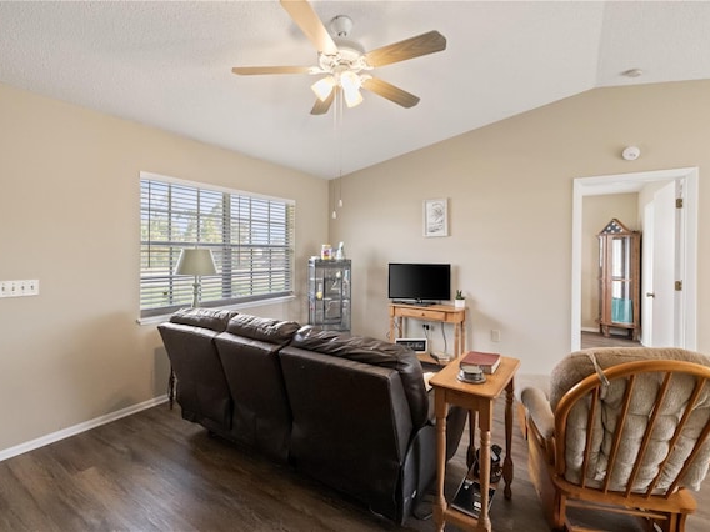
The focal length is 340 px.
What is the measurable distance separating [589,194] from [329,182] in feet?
14.1

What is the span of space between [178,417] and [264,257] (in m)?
2.04

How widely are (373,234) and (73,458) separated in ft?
12.3

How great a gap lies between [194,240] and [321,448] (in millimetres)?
2561

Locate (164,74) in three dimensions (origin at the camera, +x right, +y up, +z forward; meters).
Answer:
(-1.33, 1.34, 2.42)

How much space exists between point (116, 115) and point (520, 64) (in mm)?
3315

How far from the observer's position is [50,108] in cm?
250

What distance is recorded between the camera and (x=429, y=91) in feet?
10.00

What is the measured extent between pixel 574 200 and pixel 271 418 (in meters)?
3.45

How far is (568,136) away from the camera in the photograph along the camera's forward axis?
11.3 ft

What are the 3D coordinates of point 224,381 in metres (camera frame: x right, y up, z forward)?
(-0.85, -0.76, 2.25)

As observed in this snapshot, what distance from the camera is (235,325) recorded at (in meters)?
2.13

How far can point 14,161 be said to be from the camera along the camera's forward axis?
2349 millimetres

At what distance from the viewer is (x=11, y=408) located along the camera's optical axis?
237cm

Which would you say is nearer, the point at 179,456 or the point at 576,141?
the point at 179,456

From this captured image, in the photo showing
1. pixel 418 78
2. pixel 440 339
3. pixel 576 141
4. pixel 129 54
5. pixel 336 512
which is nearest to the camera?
pixel 336 512

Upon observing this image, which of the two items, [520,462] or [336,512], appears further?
[520,462]

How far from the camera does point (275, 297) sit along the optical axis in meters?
4.45

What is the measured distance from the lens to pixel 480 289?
4.01 m

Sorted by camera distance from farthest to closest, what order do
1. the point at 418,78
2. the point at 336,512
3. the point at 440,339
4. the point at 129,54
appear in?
the point at 440,339 → the point at 418,78 → the point at 129,54 → the point at 336,512

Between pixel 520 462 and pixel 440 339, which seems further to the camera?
pixel 440 339

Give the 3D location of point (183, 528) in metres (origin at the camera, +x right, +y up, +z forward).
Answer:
(-0.86, -1.32, 1.74)

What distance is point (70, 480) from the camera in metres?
2.11
